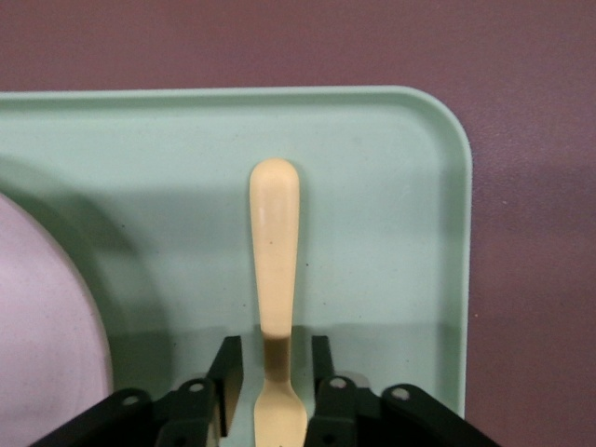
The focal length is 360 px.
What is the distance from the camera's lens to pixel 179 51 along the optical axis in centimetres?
16.1

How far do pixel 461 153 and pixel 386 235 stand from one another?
48mm

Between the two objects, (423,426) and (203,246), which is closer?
(423,426)

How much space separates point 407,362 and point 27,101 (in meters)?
0.209

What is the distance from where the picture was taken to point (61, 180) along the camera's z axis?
0.163 metres

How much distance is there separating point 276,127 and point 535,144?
118mm

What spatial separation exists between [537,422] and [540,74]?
16.5cm

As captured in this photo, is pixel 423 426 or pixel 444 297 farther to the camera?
pixel 444 297

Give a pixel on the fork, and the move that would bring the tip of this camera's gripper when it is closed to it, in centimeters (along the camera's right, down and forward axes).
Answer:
(275,270), offset (0.0, -4.1, -1.1)

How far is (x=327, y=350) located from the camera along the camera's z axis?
5.67 inches

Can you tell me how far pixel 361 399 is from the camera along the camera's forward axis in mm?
115

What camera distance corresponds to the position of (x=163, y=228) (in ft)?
0.539

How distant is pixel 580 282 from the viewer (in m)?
0.168

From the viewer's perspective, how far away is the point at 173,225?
0.539ft

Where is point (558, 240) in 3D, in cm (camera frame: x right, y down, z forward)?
(12.1, 0.7, 16.7)

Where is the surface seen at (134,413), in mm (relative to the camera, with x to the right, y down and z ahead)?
(-48, 54, 103)

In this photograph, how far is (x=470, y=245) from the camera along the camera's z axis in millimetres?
167

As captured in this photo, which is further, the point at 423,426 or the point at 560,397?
the point at 560,397
